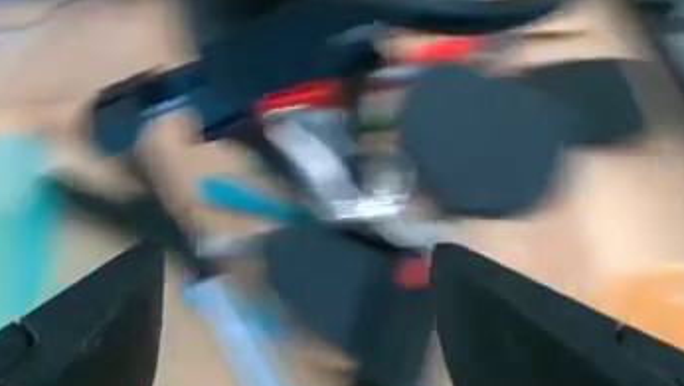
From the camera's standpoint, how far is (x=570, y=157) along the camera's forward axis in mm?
496

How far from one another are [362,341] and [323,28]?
0.664ft

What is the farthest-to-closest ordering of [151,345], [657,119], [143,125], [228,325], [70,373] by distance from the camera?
[657,119]
[228,325]
[143,125]
[151,345]
[70,373]

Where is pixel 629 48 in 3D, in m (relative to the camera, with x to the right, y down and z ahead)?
(0.239, -0.122, 0.573)

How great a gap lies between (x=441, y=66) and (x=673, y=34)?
8.57 inches

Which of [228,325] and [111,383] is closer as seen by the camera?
[111,383]

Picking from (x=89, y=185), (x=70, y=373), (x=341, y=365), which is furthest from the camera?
(x=89, y=185)

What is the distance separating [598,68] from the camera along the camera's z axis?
1.746ft

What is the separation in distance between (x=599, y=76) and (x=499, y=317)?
486 mm

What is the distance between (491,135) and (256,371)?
23.9 cm

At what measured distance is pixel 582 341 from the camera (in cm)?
7.6

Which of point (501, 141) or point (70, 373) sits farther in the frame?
point (501, 141)

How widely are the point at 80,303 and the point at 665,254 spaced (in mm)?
444

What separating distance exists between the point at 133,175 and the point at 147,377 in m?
0.39

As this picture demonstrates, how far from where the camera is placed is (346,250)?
0.41 metres

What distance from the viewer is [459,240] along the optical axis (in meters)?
0.45

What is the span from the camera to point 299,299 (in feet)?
1.25

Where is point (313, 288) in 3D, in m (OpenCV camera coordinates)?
(-0.018, 0.056, 0.388)

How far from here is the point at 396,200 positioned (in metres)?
0.44

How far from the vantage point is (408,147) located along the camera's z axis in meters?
0.47

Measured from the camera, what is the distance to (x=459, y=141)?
469 mm

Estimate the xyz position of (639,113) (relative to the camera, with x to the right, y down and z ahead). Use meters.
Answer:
(0.219, -0.060, 0.512)
